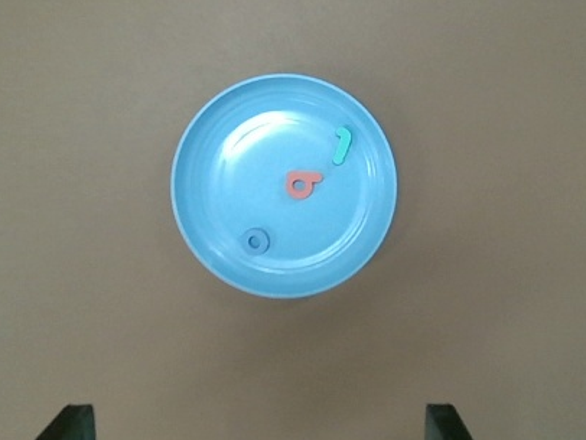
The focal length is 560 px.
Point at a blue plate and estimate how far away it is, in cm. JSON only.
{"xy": [285, 166], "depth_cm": 50.6}
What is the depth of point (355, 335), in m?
0.535
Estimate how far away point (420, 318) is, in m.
0.533
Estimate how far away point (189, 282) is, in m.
0.526
